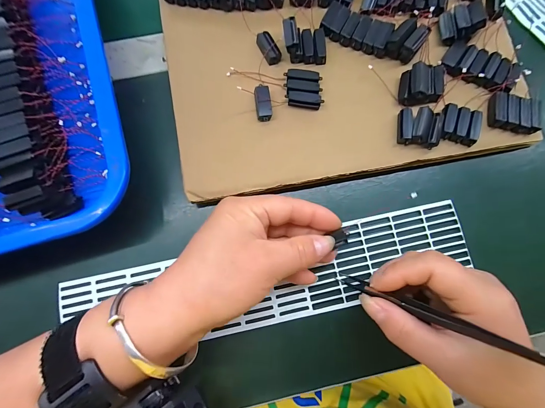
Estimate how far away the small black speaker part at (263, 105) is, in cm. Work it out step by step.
Opposite edges: (260, 84), (266, 121)
True size ≈ 3.2 cm
Size in pixels = √((266 − 260)² + (121 − 84)²) = 37 px
Focal length ≈ 270 px
Depth = focal length × true size / size in pixels = 270 × 3.2 / 37 = 23.4 cm
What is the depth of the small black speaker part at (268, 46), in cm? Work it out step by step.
Opposite edges: (259, 32), (277, 63)
True size ≈ 3.1 cm
Size in pixels = √((277 − 259)² + (63 − 32)²) = 36 px
Depth = focal length × true size / size in pixels = 270 × 3.1 / 36 = 23.2 cm
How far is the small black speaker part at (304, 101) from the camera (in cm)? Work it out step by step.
Opposite edges: (286, 96), (323, 102)
True size ≈ 3.2 cm
Size in pixels = √((323 − 286)² + (102 − 96)²) = 37 px
Depth = focal length × true size / size in pixels = 270 × 3.2 / 37 = 23.4 cm
